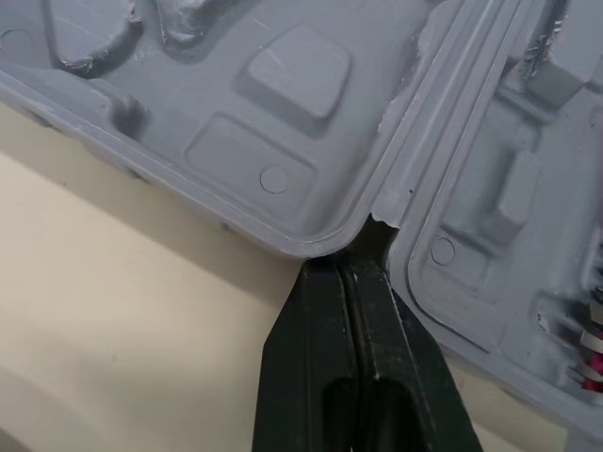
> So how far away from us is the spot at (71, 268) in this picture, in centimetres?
9.3
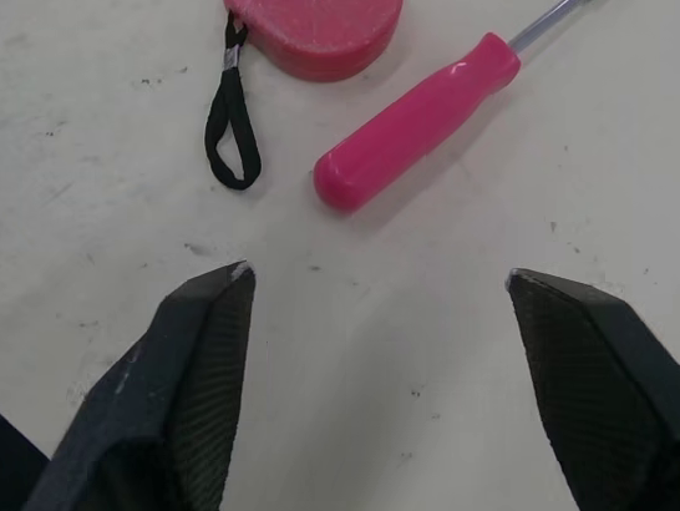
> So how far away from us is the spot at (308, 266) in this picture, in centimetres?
16.0
